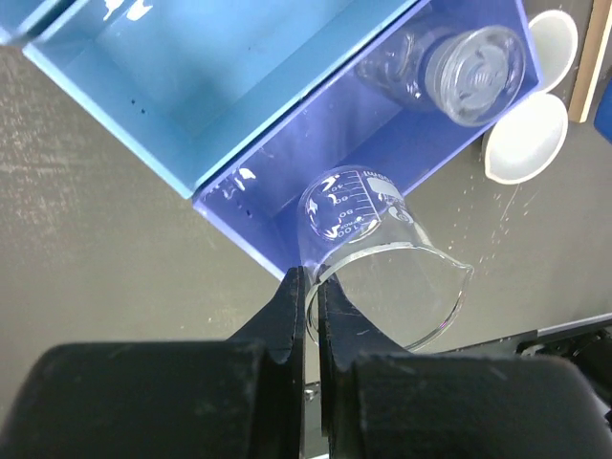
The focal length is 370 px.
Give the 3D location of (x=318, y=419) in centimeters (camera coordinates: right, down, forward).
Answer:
(0.8, 19.6, 38.4)

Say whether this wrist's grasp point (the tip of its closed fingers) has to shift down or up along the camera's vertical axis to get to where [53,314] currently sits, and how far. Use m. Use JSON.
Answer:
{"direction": "down", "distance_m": 0.038}

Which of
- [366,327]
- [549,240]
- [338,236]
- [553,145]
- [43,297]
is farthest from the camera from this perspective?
[549,240]

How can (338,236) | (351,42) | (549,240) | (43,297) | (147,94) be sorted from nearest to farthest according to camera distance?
(338,236)
(351,42)
(147,94)
(43,297)
(549,240)

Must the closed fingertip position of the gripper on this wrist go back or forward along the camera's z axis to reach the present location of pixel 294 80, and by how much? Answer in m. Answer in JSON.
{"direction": "forward", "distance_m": 0.023}

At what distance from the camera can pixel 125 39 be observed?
187 millimetres

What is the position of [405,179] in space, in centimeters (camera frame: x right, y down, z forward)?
(5.1, -2.7, 19.9)

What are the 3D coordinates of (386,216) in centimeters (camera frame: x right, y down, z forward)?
(2.9, -0.5, 14.1)

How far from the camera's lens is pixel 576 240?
365 mm

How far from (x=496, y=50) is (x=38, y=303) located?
0.30 metres

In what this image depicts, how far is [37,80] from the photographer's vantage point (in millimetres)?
189

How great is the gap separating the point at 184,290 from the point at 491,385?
266 millimetres

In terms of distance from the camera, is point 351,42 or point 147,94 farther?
point 147,94

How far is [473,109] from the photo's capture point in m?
0.16

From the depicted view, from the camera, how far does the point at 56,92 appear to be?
194 mm

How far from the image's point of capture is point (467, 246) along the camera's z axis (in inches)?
12.91

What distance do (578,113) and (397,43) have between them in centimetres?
18.5

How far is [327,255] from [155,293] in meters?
0.18

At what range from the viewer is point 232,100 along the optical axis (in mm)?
215

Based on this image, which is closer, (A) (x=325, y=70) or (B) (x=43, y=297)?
(A) (x=325, y=70)

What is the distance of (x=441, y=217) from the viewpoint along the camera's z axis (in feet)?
1.00

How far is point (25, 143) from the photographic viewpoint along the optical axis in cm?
20.1

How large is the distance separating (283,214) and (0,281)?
0.18m

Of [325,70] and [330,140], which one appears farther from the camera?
[330,140]

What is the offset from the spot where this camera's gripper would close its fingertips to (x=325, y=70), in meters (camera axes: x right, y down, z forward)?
(0.005, -0.085, 0.005)

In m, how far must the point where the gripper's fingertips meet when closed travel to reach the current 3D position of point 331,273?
0.03

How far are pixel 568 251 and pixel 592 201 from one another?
0.183ft
